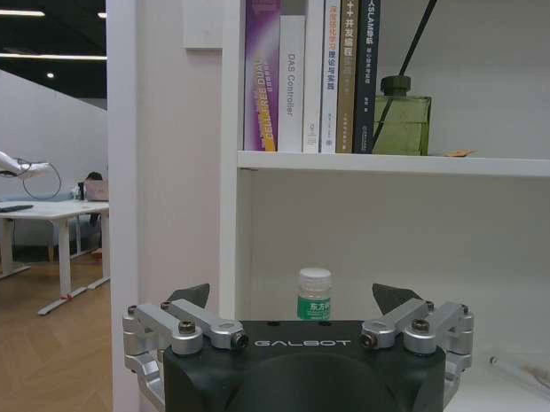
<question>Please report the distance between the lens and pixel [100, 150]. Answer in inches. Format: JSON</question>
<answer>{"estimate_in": 210.3}</answer>
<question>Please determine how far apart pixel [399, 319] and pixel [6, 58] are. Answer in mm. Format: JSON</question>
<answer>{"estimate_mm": 6986}</answer>
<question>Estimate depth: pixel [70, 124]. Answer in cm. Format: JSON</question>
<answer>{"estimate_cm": 477.1}</answer>
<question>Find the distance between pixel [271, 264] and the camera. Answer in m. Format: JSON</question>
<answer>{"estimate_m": 0.636}</answer>
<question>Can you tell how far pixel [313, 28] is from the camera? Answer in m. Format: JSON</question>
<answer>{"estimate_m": 0.419}</answer>
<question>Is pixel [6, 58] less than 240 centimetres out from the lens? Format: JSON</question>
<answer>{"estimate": false}</answer>
